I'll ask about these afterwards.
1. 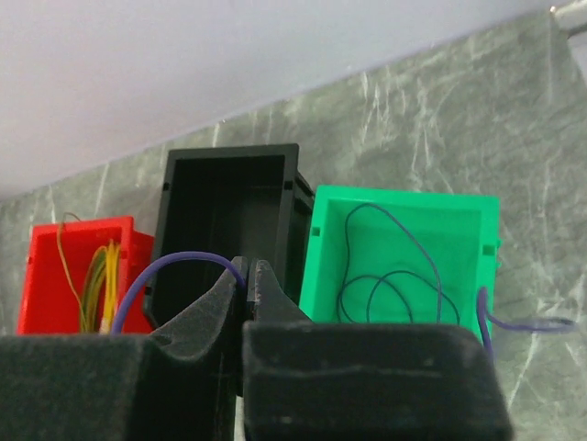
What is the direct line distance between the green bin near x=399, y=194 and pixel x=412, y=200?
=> 0.010 m.
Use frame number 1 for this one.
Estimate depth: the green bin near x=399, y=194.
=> 0.277 m.
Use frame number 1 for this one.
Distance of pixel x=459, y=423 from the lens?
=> 0.030 m.
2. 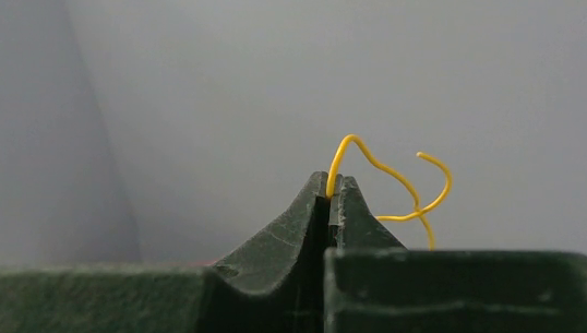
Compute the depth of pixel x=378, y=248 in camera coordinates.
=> 0.086 m.
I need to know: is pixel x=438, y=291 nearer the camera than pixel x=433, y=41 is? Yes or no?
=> Yes.
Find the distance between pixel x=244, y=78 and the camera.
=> 0.737 m.
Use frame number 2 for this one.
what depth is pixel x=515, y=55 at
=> 0.500 m.
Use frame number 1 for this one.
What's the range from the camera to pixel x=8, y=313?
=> 0.457 m.
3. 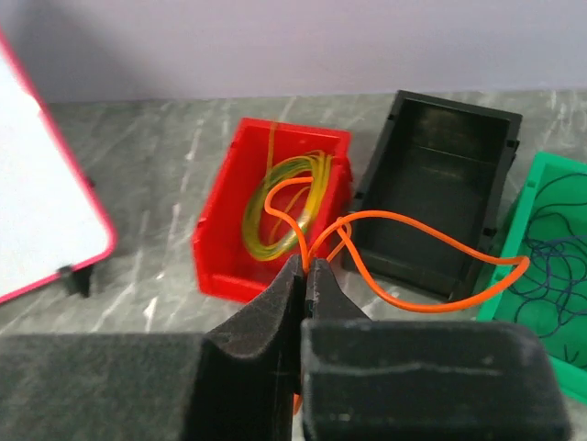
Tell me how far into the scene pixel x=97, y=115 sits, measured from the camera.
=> 0.584 m.
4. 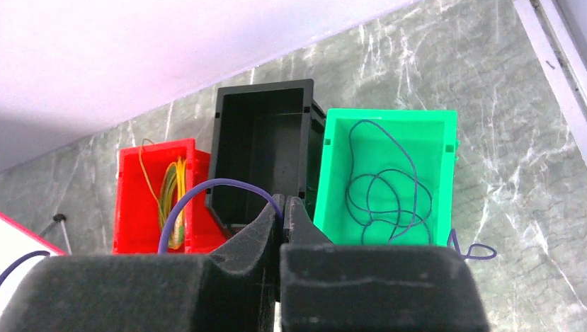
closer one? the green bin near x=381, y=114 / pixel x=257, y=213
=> The green bin near x=381, y=114.
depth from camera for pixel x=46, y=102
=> 0.449 m.
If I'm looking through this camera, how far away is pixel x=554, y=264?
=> 0.286 m.
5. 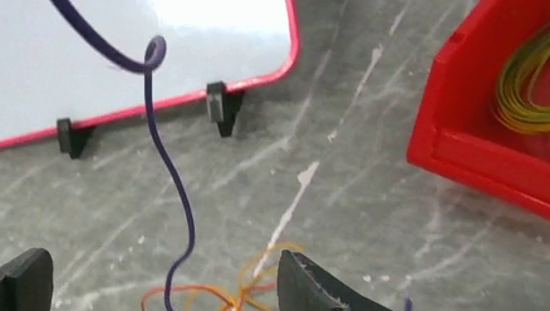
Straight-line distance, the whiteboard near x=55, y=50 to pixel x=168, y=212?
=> 0.190 m.
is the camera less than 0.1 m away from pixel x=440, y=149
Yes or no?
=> No.
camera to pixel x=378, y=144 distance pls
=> 0.405 m.
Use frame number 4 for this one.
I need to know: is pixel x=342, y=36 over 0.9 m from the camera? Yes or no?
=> No.
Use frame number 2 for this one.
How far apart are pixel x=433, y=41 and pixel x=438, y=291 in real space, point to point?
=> 0.560 m.
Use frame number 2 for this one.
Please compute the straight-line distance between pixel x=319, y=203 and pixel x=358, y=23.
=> 0.516 m.
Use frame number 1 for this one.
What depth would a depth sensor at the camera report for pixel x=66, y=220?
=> 0.464 m.
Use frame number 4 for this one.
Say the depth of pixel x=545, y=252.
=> 0.290 m.
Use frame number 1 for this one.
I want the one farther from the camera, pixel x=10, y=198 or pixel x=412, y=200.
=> Pixel x=10, y=198.
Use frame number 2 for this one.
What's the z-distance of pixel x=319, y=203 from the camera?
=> 0.117 m.
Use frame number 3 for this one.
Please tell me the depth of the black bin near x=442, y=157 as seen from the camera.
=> 0.432 m.
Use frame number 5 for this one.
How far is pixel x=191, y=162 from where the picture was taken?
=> 0.446 m.
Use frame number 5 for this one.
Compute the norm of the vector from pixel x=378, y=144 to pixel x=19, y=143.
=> 0.354 m.
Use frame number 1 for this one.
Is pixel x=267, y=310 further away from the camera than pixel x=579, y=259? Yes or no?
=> No.
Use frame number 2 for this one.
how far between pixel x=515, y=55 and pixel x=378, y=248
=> 0.496 m.
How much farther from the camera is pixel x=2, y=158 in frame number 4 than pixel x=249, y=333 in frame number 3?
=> 0.507 m.
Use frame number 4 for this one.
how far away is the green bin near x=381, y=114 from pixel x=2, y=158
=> 0.702 m.
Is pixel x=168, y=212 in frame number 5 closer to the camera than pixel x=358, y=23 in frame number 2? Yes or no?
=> Yes.
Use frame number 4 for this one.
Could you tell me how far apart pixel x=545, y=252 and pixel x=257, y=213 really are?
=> 0.314 m.
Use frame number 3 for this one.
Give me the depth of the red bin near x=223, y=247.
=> 0.415 m.
